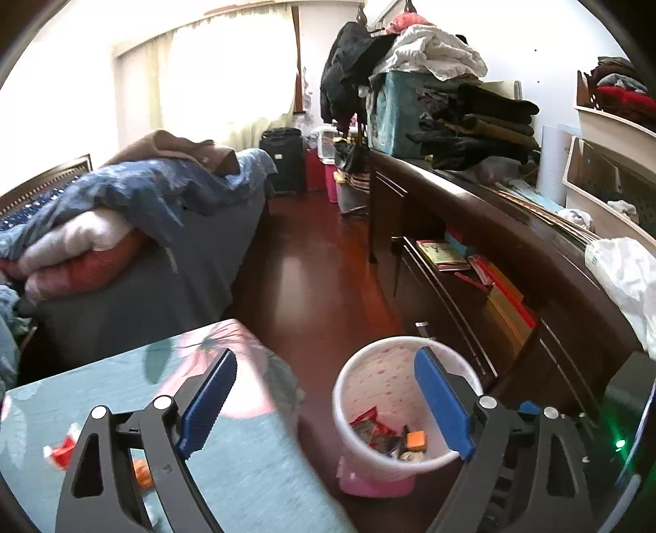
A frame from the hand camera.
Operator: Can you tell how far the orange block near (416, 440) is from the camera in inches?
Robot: 16.1 inches
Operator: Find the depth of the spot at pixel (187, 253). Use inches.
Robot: 23.8 inches
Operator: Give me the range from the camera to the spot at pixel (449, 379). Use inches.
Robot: 3.4 inches
